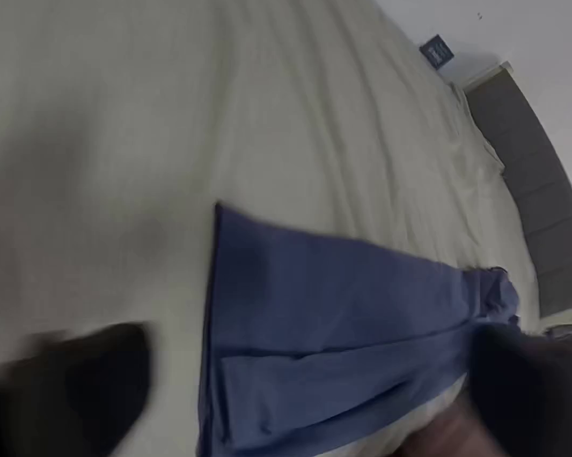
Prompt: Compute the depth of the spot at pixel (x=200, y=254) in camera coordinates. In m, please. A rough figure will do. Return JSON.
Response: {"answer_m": 0.17}

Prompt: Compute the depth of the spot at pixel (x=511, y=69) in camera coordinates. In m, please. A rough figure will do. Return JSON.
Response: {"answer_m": 1.08}

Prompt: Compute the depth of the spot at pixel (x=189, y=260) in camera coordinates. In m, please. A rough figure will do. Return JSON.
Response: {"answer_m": 0.17}

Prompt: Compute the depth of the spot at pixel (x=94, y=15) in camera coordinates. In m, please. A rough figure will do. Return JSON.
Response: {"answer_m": 0.15}

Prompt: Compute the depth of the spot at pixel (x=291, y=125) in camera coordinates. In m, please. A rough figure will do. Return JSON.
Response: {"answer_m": 0.26}

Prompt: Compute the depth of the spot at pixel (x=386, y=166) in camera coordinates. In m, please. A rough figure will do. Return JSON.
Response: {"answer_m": 0.37}

